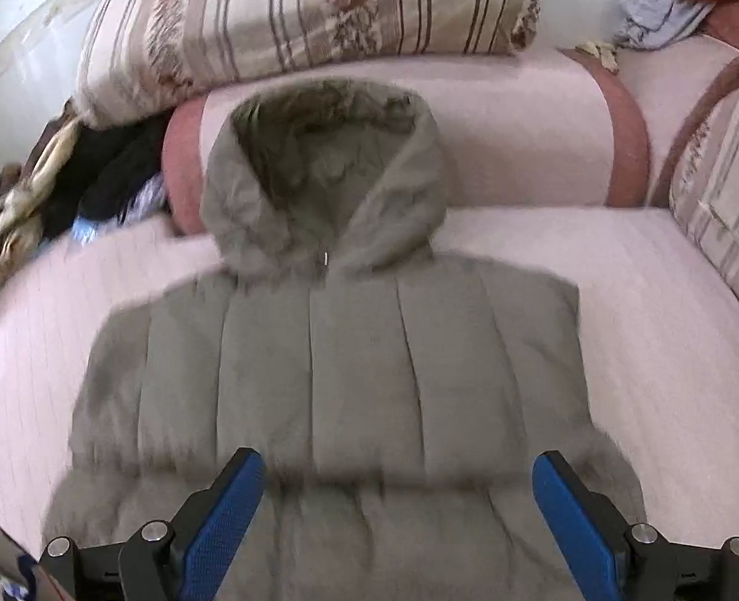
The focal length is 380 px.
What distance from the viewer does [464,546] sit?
0.663 feet

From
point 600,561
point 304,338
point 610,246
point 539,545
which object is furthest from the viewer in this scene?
point 610,246

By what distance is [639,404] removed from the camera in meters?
0.28

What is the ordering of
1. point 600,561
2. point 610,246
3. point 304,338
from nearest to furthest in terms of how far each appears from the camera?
1. point 600,561
2. point 304,338
3. point 610,246

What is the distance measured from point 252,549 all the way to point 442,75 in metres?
0.61

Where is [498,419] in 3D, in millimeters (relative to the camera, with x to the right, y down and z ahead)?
(85, 78, 233)

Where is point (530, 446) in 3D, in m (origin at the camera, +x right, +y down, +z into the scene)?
(0.107, 0.097, 0.225)

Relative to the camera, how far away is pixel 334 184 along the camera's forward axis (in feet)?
1.54

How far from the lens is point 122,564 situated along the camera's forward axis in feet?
0.17

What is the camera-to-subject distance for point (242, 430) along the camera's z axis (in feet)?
0.78

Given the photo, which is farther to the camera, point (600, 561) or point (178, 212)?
point (178, 212)

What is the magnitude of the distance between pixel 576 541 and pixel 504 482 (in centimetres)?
17.6

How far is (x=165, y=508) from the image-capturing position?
0.23 metres

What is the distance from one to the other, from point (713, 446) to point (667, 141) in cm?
50.5

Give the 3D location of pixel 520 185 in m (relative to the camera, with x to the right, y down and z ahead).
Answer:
(0.224, -0.179, 0.527)

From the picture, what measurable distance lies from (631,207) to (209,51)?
28.64 inches

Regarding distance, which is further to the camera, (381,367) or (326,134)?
(326,134)

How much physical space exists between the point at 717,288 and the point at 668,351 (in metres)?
0.21

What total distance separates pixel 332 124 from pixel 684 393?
50.3 cm

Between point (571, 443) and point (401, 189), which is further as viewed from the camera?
point (401, 189)

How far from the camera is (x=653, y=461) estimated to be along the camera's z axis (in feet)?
0.78

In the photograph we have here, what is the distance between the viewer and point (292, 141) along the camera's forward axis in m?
0.43

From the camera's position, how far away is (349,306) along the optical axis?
29.6 cm
